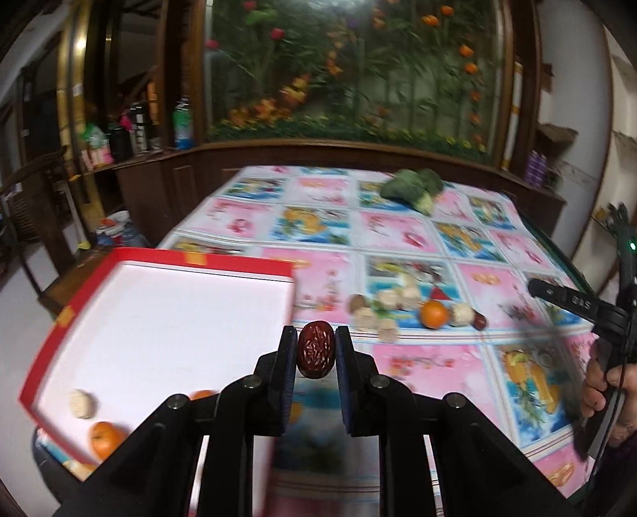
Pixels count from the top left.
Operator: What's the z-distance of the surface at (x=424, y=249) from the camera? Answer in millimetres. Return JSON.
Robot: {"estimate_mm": 366}
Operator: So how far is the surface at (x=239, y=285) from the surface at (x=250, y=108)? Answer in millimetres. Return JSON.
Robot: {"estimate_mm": 1270}
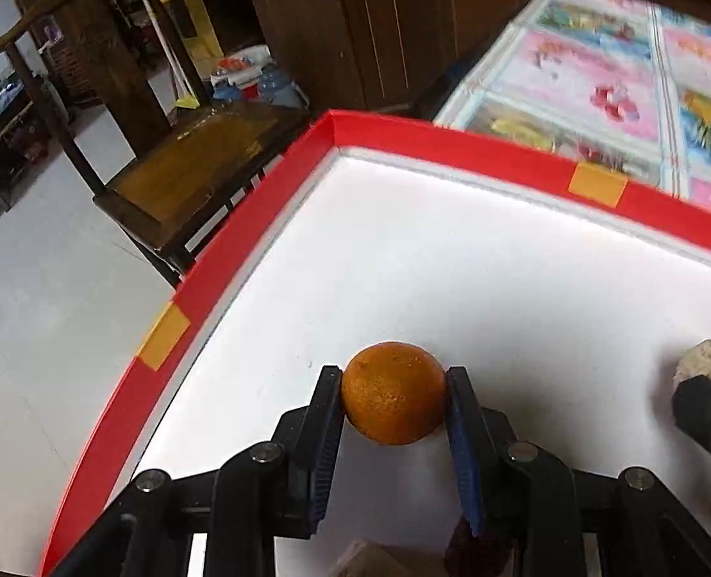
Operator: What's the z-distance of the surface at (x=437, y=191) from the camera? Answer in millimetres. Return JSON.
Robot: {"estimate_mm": 178}
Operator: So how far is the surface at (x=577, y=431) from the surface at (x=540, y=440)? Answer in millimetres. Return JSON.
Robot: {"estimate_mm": 14}
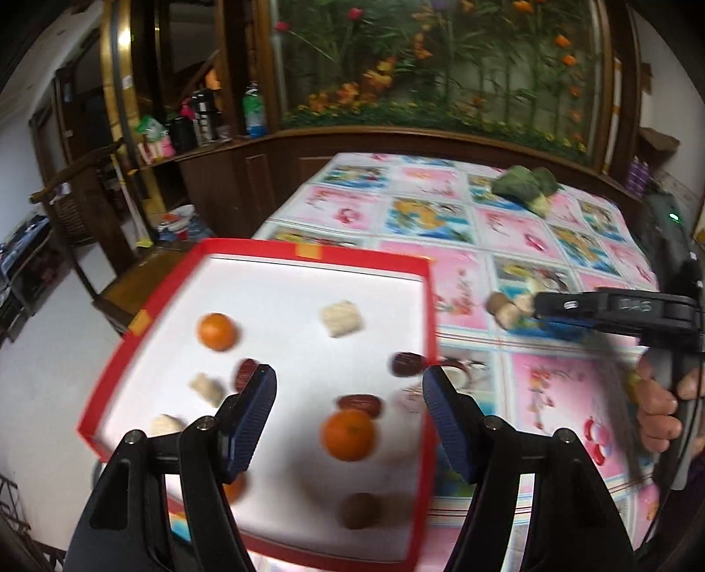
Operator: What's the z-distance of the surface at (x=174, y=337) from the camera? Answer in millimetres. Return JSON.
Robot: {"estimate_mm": 214}
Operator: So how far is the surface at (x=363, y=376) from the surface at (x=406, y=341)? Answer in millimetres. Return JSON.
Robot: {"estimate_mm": 49}
